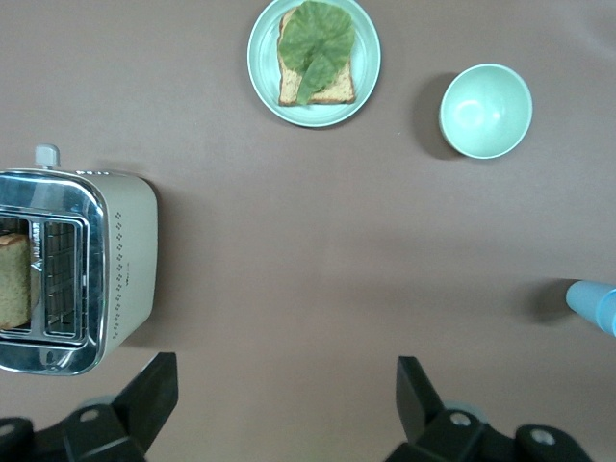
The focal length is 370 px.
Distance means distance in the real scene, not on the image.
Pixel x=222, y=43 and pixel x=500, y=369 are 72.0cm apart.
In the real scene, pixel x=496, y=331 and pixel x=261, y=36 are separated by 62.5cm, point to point.
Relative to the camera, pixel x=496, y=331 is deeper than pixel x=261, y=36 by 8.8cm.
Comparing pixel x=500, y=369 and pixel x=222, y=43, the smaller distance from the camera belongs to pixel x=222, y=43.
